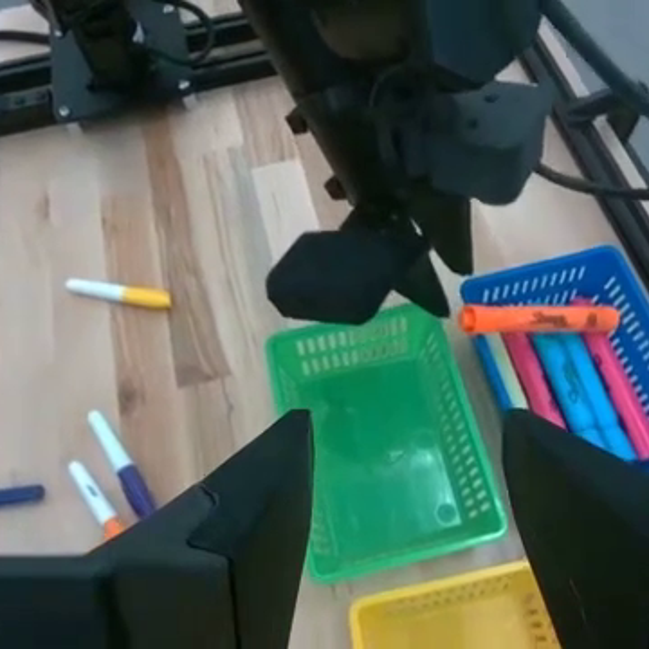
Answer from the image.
the green tray near <386, 449> forward distance from tips along the approach axis - 24.8 cm
the green tray near <386, 449> vertical offset from gripper line, end-effector frame - 16.3 cm down
